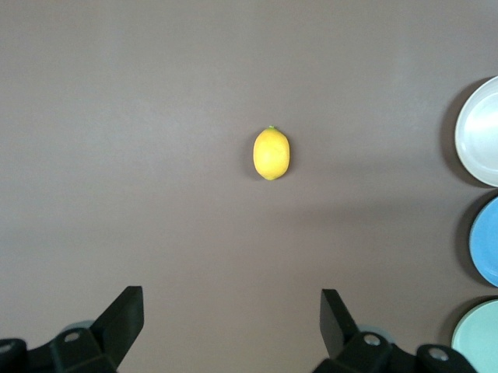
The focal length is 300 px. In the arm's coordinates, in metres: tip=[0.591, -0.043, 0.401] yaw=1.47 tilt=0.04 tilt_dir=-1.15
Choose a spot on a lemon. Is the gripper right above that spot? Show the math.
Lemon: at (272, 151)
Going straight down, the gripper lands at: (254, 199)
Error right in the picture ≈ 0.033 m
Error up in the picture ≈ 0.087 m
Picture right, in the arm's axes = (cos(yaw), sin(yaw)) = (cos(1.47), sin(1.47)) = (0.101, 0.995)
Picture up, in the arm's axes = (-sin(yaw), cos(yaw)) = (-0.995, 0.101)
Move = error right * picture right + error up * picture up = 0.033 * (0.101, 0.995) + 0.087 * (-0.995, 0.101) = (-0.083, 0.042) m
New position = tip + move = (0.591, -0.043) + (-0.083, 0.042) = (0.508, -0.001) m
Distance to move = sqrt((-0.083)^2 + 0.042^2) = 0.093 m
Lined up (within 0.02 m)? 0.093 >= 0.02, so no
